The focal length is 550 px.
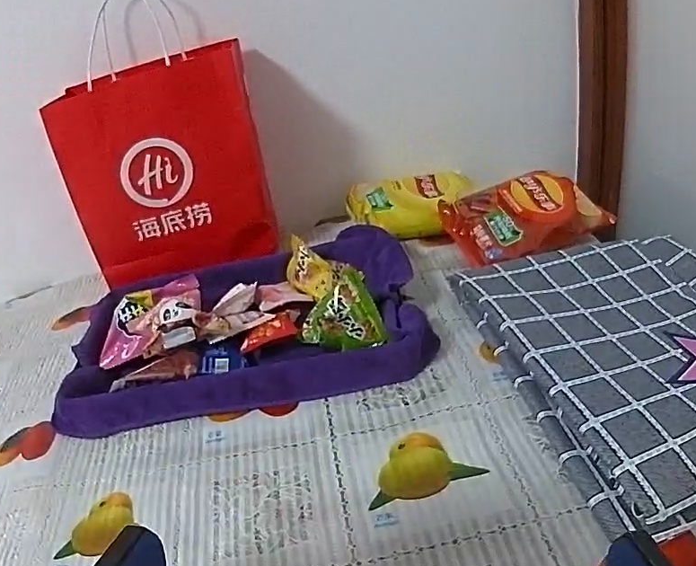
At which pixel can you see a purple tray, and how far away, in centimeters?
(233,401), 44.9 centimeters

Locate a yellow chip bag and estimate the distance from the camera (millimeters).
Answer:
[408,203], 679 millimeters

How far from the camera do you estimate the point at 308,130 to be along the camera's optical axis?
72.3 cm

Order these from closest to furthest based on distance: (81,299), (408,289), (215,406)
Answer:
(215,406) < (408,289) < (81,299)

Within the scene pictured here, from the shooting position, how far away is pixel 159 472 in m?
0.408

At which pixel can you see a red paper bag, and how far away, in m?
(161, 172), 0.595 m

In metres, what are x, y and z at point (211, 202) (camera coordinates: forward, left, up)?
(0.627, 0.158, 0.096)

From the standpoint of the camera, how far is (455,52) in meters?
0.693

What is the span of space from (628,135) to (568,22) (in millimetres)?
184

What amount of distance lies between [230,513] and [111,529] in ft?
0.320

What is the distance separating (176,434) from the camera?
17.47 inches

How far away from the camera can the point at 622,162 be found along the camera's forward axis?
2.417 feet

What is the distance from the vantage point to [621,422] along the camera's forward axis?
1.101ft

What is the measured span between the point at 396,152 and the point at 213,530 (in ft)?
1.837

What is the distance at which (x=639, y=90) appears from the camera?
0.652 metres

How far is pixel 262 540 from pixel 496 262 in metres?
0.375

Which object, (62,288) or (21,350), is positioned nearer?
(21,350)

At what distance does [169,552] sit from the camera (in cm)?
33.6

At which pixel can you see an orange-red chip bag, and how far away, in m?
(524, 216), 0.601 m

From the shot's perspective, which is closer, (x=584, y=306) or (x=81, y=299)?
(x=584, y=306)

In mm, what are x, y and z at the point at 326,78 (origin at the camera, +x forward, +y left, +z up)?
(690, 31, 268)
